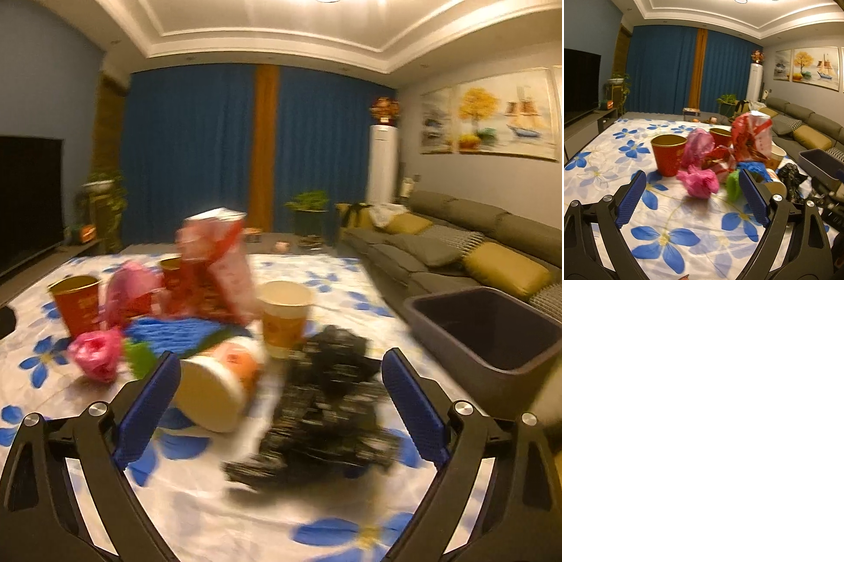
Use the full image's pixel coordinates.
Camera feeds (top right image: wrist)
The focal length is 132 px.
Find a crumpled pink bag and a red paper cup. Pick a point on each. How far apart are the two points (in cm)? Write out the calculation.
Crumpled pink bag: at (699, 183), depth ~ 22.0 cm
Red paper cup: at (668, 157), depth ~ 26.5 cm
Offset across the image ~ 7.3 cm
Depth offset = 26.5 - 22.0 = 4.5 cm
Distance = sqrt(offset across the image**2 + depth offset**2) = sqrt(7.3**2 + 4.5**2) = 8.6 cm
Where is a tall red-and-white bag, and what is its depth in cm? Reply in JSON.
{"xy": [750, 138], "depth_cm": 29.9}
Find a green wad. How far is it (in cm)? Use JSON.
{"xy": [733, 187], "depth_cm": 22.6}
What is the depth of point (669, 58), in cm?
271.1
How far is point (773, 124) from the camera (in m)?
1.771
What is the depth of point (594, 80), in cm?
129.6
